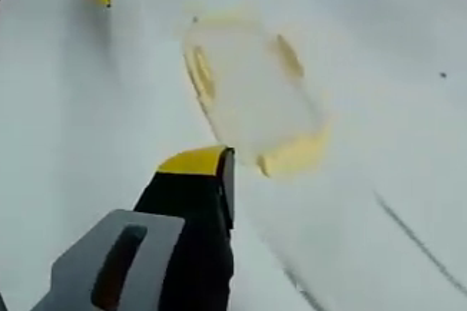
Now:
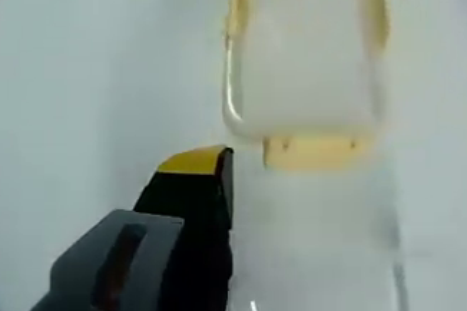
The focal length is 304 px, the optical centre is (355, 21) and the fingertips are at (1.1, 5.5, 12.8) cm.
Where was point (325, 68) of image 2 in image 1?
[272, 105]
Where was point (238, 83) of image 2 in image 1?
[220, 133]
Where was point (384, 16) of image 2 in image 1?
[295, 58]
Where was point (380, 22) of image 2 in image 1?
[294, 63]
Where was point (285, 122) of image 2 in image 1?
[260, 148]
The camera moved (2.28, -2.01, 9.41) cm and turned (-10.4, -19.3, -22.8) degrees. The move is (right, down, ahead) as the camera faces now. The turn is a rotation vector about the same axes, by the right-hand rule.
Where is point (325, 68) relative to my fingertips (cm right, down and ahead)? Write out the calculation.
Match in image 1: (272, 105)
Lens distortion: too large to triangulate
Depth by eye ≈ 20.3 cm
Right of the camera = (x - centre x) * depth / focal length = (325 - 355) * 20.3 / 304 = -2.0 cm
Down from the camera = (y - centre y) * depth / focal length = (68 - 21) * 20.3 / 304 = 3.1 cm
From the fingertips = (right, down, depth) - fingertips = (-2.0, 3.1, 20.3) - (1.1, 5.5, 12.8) = (-3.1, -2.4, 7.5) cm
Between the fingers? no
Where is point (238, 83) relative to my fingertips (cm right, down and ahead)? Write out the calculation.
Match in image 1: (220, 133)
Lens distortion: too large to triangulate
Depth by eye ≈ 17.0 cm
Right of the camera ≈ -7.0 cm
Down from the camera ≈ 3.7 cm
From the fingertips = (right, down, depth) - fingertips = (-7.0, 3.7, 17.0) - (1.1, 5.5, 12.8) = (-8.1, -1.8, 4.2) cm
Between the fingers? no
